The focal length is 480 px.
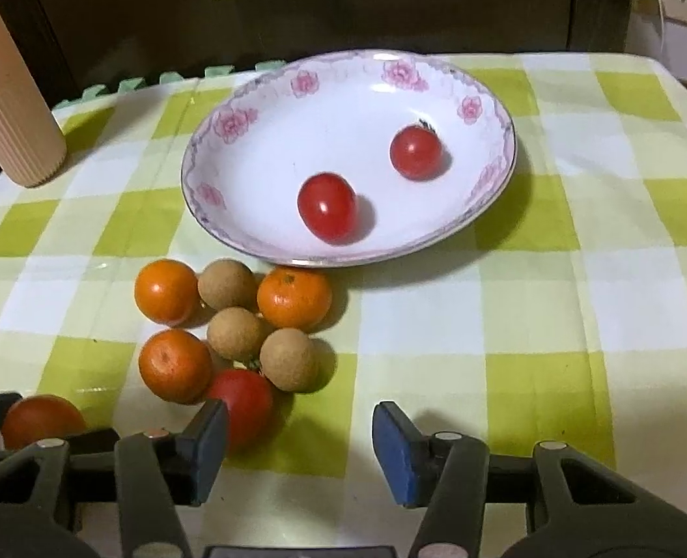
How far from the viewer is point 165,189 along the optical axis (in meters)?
0.290

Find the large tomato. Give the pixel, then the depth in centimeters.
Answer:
(43, 420), 16.3 centimeters

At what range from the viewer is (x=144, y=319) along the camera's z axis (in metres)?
0.231

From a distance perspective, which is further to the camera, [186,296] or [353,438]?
[186,296]

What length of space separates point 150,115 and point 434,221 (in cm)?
24.5

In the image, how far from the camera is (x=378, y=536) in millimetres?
160

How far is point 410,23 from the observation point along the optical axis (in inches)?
12.68

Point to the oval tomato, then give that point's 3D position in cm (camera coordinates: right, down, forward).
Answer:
[241, 407], at (-3.8, 4.9, 17.6)

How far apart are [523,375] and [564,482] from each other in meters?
0.123

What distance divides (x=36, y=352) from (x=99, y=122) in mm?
219

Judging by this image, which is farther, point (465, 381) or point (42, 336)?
point (42, 336)

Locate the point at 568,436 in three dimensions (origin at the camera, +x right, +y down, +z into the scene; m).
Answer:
(0.091, 0.061, 0.172)

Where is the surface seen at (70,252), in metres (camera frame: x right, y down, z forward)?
(-0.168, -0.018, 0.267)

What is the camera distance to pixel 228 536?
16.4cm

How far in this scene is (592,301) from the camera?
8.04 inches

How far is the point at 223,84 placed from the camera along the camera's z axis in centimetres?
35.2

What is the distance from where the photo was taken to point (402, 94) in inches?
11.49

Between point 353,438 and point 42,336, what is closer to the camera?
point 353,438
